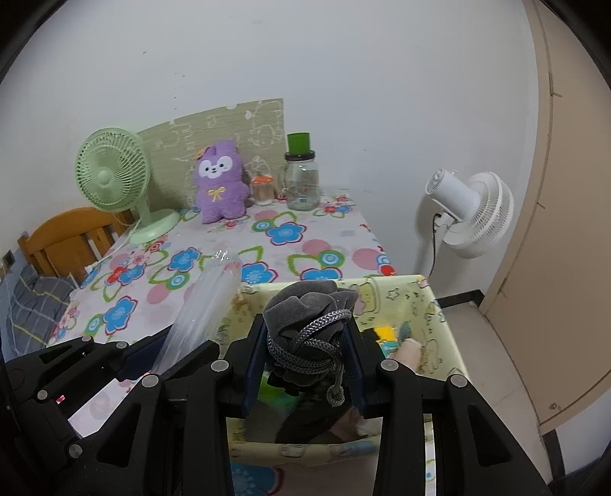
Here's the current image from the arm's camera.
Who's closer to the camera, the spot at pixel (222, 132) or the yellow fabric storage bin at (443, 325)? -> yellow fabric storage bin at (443, 325)
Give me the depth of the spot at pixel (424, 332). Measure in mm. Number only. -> 196
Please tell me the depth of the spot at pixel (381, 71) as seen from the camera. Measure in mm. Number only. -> 475
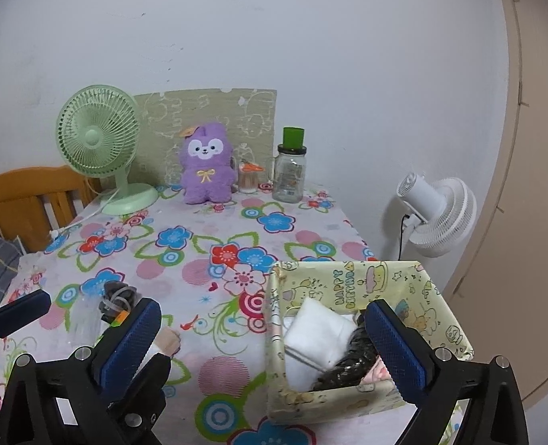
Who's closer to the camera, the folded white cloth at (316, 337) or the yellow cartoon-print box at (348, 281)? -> folded white cloth
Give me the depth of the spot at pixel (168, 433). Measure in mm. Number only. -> 162
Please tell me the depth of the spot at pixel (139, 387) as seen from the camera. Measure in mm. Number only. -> 73
